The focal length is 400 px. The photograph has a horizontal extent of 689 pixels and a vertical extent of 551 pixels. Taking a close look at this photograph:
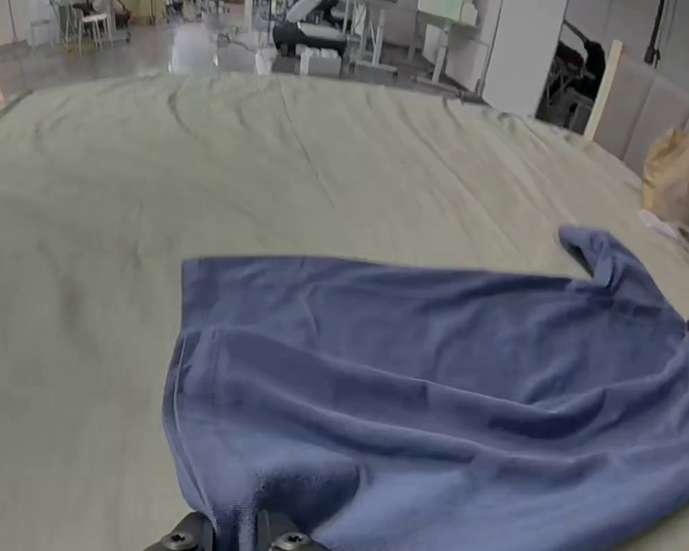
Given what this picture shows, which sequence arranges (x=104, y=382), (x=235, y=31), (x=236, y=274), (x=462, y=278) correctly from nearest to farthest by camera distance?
(x=104, y=382) → (x=236, y=274) → (x=462, y=278) → (x=235, y=31)

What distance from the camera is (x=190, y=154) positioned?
1.561 ft

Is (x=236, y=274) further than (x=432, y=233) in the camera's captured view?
No

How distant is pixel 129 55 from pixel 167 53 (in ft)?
1.408

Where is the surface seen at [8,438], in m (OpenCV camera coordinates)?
(-0.197, 0.094, 0.162)

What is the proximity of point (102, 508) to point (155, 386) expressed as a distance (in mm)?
85

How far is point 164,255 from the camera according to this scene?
0.314 m

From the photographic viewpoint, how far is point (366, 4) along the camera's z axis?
351.8 centimetres

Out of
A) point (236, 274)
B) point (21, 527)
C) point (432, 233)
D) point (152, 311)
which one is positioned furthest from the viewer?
point (432, 233)

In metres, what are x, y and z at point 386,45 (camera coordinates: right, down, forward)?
(0.734, -3.066, 4.885)

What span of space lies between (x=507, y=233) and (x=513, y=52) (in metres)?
3.163

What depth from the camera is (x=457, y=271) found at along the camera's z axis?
361 millimetres

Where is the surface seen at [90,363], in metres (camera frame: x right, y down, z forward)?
(-0.166, 0.055, 0.219)

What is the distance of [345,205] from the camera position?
43.5 centimetres

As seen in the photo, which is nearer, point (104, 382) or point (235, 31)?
point (104, 382)

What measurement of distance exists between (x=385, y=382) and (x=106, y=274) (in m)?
0.234

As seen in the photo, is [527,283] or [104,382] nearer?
[104,382]

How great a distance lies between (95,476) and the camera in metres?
0.165

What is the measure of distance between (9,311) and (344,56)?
3.927m

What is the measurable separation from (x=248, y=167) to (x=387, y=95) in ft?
1.880

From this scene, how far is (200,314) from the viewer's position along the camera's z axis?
26.6 cm

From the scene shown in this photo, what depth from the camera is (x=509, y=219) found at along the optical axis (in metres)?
0.516

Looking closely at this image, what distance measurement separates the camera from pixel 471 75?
11.539 feet
